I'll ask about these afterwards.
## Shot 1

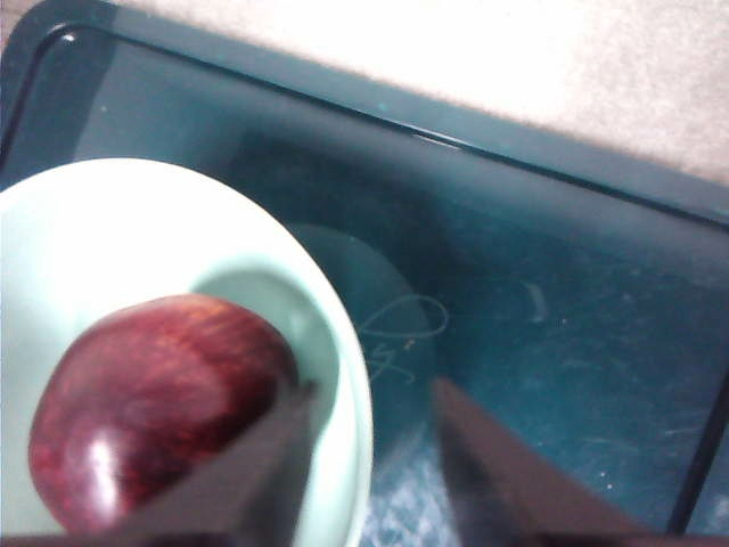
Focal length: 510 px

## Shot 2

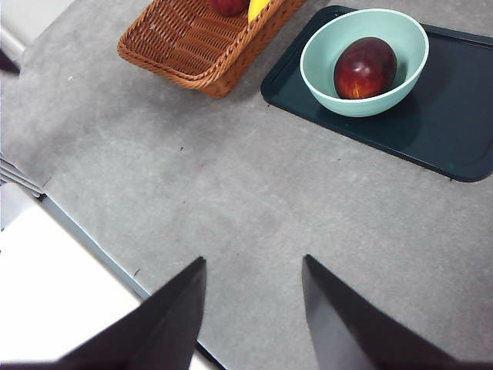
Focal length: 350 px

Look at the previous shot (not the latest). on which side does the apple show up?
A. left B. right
A

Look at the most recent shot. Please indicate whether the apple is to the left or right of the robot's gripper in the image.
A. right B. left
A

